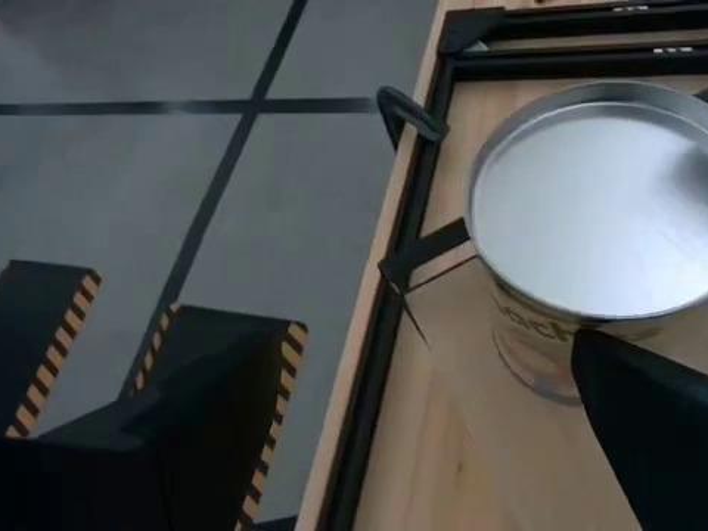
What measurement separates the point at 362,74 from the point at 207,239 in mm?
796

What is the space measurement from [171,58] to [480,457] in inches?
89.78

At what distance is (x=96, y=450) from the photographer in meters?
0.055

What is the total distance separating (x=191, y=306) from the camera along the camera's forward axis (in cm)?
151.5

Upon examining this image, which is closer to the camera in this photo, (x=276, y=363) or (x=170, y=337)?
(x=276, y=363)

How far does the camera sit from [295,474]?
117.3cm

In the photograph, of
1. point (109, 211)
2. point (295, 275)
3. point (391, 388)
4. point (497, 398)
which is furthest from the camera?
point (109, 211)

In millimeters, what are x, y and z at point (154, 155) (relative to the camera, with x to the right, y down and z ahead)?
(-759, -420, 1896)

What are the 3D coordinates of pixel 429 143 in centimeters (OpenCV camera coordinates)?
(6.9, -11.0, 42.9)

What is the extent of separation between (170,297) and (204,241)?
0.209 m

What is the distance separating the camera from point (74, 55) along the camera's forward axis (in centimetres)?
241.4

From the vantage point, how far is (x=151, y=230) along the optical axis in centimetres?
172.2

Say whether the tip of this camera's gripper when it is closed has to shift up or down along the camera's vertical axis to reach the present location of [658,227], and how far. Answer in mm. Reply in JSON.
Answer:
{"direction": "up", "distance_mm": 28}

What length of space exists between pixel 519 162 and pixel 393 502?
27.2 centimetres

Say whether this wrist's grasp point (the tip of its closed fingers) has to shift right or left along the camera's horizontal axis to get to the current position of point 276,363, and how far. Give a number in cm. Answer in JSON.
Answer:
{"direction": "left", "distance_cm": 3.6}

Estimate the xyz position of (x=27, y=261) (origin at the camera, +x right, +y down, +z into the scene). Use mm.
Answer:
(-1197, -13, 1853)

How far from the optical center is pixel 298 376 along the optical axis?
4.219 ft

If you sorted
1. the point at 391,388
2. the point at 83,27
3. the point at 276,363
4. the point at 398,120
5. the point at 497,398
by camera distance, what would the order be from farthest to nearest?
the point at 83,27, the point at 398,120, the point at 391,388, the point at 497,398, the point at 276,363

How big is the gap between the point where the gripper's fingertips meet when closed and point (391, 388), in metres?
0.253

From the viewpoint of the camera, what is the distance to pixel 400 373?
35.3 centimetres

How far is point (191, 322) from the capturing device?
1.472 meters

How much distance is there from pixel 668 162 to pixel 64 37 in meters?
3.056

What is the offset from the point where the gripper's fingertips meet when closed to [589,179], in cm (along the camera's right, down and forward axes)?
(3.6, -4.1, 0.1)

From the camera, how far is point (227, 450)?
0.260 feet

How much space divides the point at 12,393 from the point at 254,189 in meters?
0.988

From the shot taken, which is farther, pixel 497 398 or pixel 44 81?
pixel 44 81
